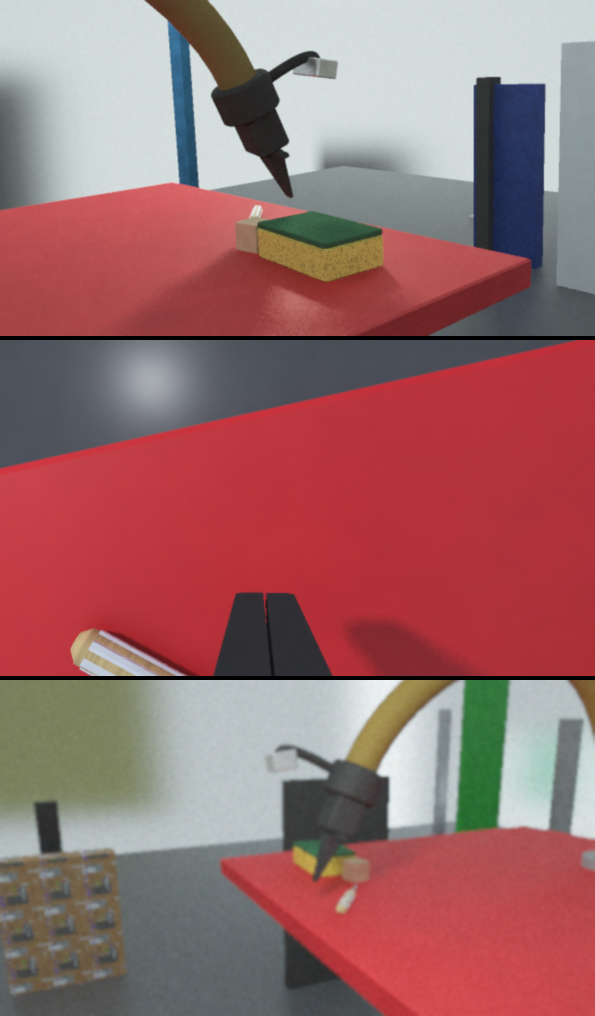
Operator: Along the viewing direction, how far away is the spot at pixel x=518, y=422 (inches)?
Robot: roughly 7.1 inches
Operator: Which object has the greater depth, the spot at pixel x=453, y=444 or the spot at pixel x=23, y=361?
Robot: the spot at pixel x=23, y=361
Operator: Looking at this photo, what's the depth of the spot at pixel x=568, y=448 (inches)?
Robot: roughly 7.1 inches
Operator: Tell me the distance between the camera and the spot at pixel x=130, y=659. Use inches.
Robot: roughly 6.8 inches
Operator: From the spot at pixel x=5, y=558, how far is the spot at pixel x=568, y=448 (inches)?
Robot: roughly 6.6 inches
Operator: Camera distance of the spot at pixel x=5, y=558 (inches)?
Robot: roughly 7.0 inches
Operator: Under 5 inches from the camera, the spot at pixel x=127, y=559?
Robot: no
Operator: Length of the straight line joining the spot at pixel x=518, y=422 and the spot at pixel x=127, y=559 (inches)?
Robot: roughly 4.7 inches
